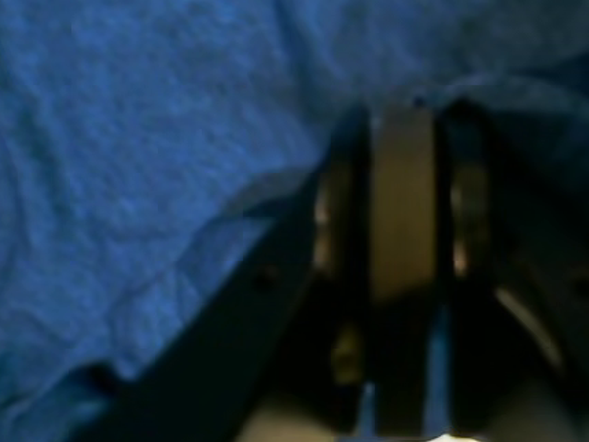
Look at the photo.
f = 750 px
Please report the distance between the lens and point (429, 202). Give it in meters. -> Somewhere near 0.094 meters.
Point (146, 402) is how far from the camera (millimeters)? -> Close to 69 millimeters.
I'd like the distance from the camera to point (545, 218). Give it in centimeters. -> Point (545, 218) sits about 8.9 centimeters away.
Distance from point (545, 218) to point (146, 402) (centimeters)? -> About 5.0 centimeters apart.
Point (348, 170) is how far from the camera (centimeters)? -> Its depth is about 10.1 centimeters.
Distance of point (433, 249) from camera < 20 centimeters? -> Yep
